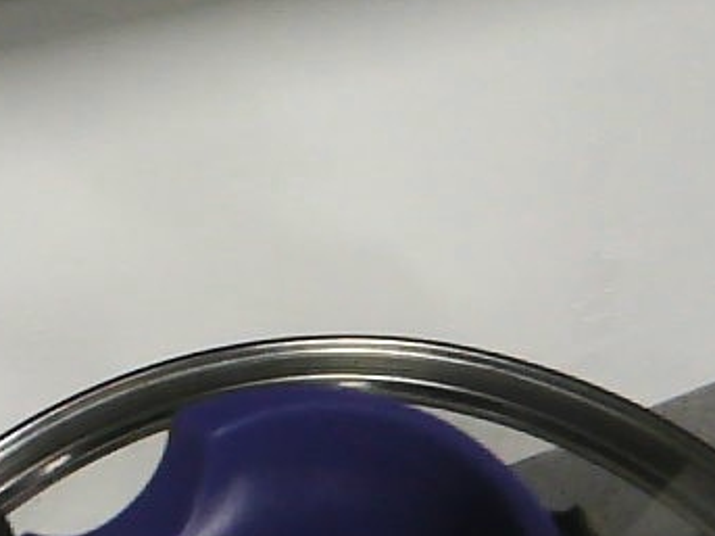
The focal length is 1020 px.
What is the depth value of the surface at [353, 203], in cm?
41.2

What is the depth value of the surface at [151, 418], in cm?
18.2

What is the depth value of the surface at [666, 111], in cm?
46.9

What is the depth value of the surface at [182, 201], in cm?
37.5

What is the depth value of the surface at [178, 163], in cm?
36.7

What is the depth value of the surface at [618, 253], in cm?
49.5

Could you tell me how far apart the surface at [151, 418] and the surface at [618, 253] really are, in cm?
35.3

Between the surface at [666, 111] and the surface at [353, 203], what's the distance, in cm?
15.4

